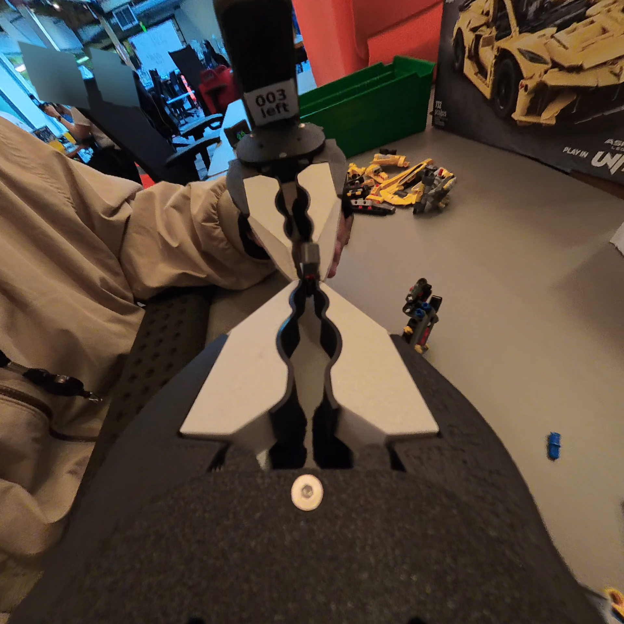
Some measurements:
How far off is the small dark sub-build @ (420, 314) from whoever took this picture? 7.6 in.
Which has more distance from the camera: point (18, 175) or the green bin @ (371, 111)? The green bin @ (371, 111).
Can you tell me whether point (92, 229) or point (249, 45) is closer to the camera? Point (249, 45).
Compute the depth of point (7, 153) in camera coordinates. 11.0 in.
